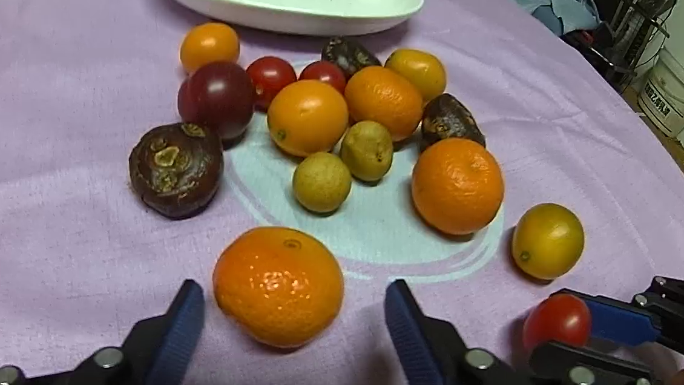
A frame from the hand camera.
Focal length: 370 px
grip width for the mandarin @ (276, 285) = 4.1 centimetres.
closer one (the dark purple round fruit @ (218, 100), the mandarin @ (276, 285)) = The mandarin.
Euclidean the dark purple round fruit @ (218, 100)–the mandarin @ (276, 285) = 9.4 centimetres.
